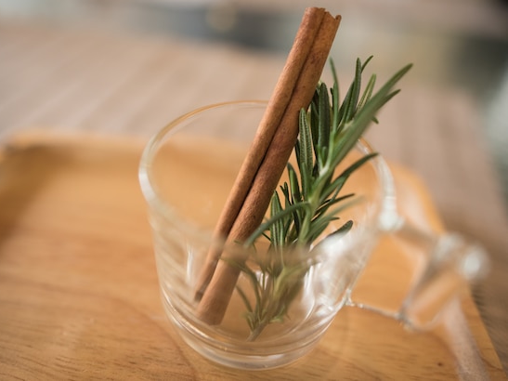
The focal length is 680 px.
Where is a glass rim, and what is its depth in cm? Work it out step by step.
Position in the image: (198, 231)
Opposite edges: (138, 166), (393, 185)
Size in the image = sqrt((393 - 138)**2 + (185 - 166)**2) = 256 px
Real size ~ 7.0 cm
Depth = focal length * real size / size in the image = 680 * 7.0 / 256 = 18.6 cm
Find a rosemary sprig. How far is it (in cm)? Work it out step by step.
Position in the image: (311, 194)
Opposite edges: (250, 339), (370, 58)
Size in the image = sqrt((370 - 250)**2 + (339 - 58)**2) = 306 px
Real size ~ 8.4 cm
Depth = focal length * real size / size in the image = 680 * 8.4 / 306 = 18.7 cm
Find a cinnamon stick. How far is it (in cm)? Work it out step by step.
Position in the image: (272, 153)
Opposite edges: (205, 321), (325, 11)
Size in the image = sqrt((325 - 205)**2 + (321 - 11)**2) = 332 px
Real size ~ 9.6 cm
Depth = focal length * real size / size in the image = 680 * 9.6 / 332 = 19.7 cm
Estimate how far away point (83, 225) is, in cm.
24.9
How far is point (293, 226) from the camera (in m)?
0.19
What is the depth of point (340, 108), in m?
0.19
